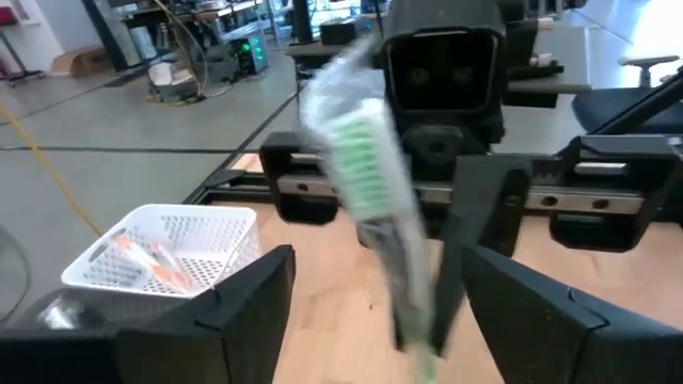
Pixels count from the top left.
Question: Tell me the sideways distance I'd have to cover to line up with the white basket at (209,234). Give it in millimeters.
Answer: left by 203 mm

Question: 500 mm forward along the gripper axis — would that still leave it short of the white basket?
Answer: nope

